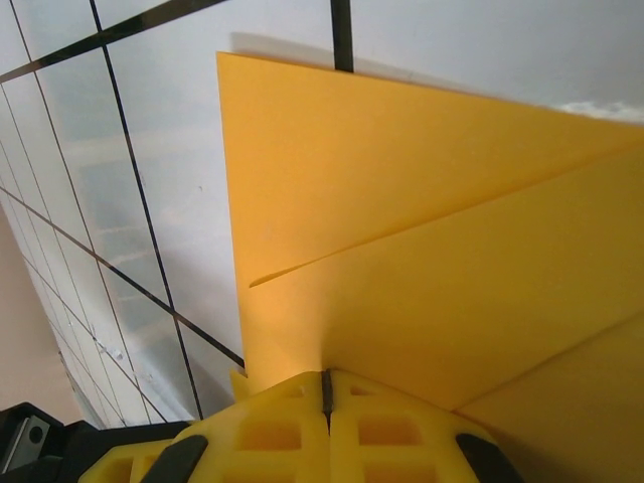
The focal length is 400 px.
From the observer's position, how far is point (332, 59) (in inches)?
2.50

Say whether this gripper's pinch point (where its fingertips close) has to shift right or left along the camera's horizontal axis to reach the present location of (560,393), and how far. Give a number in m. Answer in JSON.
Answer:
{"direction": "right", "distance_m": 0.032}

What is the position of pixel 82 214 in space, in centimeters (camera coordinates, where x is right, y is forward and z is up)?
(-13.2, 21.8, 1.7)

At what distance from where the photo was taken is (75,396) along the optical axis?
682mm

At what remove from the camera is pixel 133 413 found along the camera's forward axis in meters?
0.32

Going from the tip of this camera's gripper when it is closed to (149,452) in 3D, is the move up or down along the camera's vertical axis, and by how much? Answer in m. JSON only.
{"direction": "down", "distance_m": 0.033}

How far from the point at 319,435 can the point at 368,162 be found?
0.04 metres

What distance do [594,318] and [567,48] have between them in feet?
0.10

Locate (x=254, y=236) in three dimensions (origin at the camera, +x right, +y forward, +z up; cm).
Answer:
(-1.6, 9.6, 0.2)

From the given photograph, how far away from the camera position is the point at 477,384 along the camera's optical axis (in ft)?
0.21

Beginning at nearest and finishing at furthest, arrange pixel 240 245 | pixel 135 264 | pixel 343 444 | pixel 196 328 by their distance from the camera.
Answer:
pixel 343 444, pixel 240 245, pixel 196 328, pixel 135 264

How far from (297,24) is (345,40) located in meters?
0.01

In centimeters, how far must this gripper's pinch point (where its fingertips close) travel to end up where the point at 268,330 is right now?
2.4

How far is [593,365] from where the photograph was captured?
51mm

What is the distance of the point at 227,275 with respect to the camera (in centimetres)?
11.5

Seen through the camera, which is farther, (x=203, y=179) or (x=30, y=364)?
(x=30, y=364)

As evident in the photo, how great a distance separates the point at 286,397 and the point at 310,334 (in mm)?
19

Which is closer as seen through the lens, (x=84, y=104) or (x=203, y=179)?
(x=203, y=179)

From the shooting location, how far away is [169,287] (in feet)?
0.51

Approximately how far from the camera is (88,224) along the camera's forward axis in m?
0.21

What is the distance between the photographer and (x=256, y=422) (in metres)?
0.07

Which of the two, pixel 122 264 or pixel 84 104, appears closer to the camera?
pixel 84 104

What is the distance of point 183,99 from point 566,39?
0.09 metres

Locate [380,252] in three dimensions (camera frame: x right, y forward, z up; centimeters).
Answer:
(1.0, 6.9, -0.1)

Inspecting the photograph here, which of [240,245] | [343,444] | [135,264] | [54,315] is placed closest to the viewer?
[343,444]

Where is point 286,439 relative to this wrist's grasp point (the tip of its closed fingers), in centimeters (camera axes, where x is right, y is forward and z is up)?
(-0.9, -2.1, -0.1)
